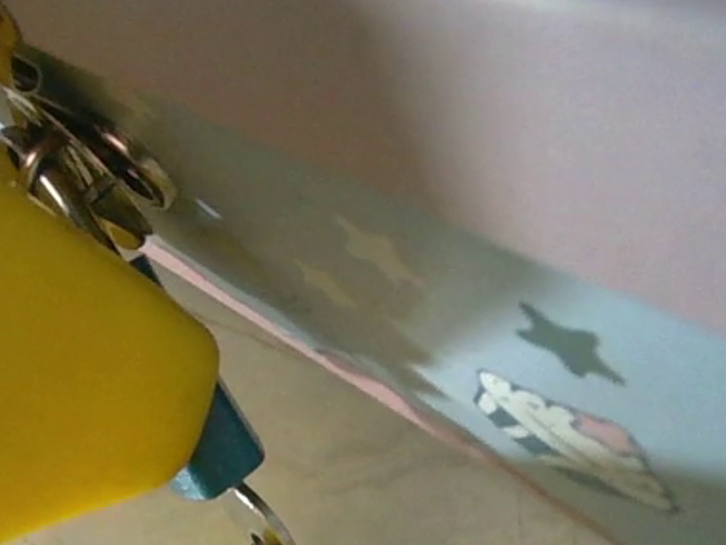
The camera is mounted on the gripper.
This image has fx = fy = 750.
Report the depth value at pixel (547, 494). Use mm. About 98 mm.
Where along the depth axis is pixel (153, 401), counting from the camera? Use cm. Estimated at 7 cm.
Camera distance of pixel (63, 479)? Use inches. About 2 in from the camera.
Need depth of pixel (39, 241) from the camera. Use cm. Approximately 5 cm.
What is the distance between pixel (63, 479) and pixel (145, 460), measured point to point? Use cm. Best guess: 1 cm.
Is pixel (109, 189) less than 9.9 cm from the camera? yes
